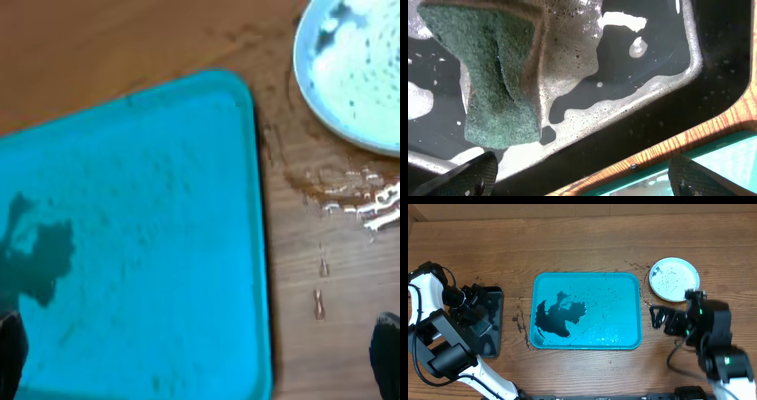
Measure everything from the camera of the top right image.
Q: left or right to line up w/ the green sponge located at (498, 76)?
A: left
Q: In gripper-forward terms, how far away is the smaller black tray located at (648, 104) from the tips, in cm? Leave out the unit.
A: 6.6
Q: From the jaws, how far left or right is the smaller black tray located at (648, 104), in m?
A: right by 0.058
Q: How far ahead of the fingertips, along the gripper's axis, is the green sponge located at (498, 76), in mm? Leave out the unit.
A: 18
